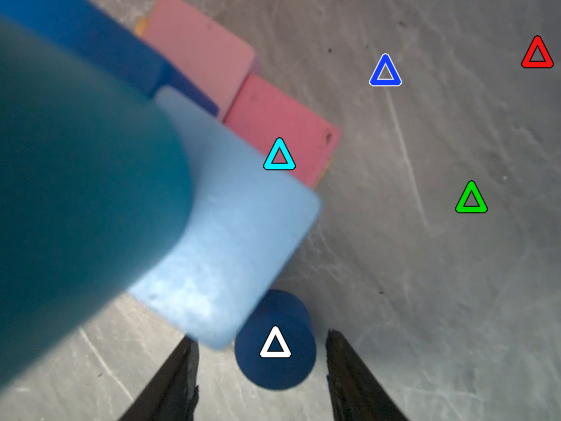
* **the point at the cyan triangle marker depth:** 7 centimetres
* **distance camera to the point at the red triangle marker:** 9 centimetres
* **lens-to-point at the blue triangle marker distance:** 9 centimetres
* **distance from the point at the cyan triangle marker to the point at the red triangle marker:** 10 centimetres
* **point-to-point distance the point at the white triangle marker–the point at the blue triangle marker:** 10 centimetres
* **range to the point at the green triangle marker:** 10 centimetres
